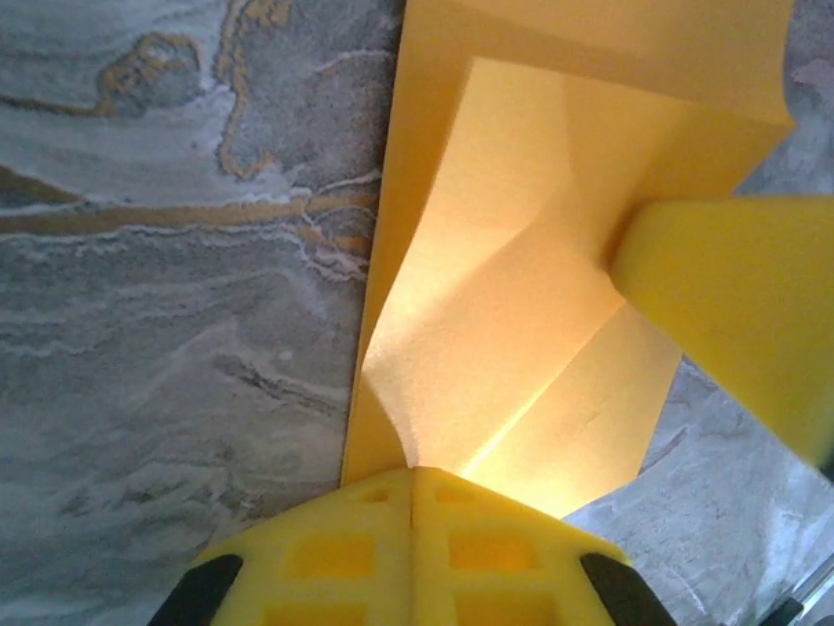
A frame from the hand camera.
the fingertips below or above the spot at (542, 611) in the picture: above
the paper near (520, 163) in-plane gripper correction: right: 1.6 cm and up: 5.6 cm
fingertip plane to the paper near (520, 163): 0.9 cm
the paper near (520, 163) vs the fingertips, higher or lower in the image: higher
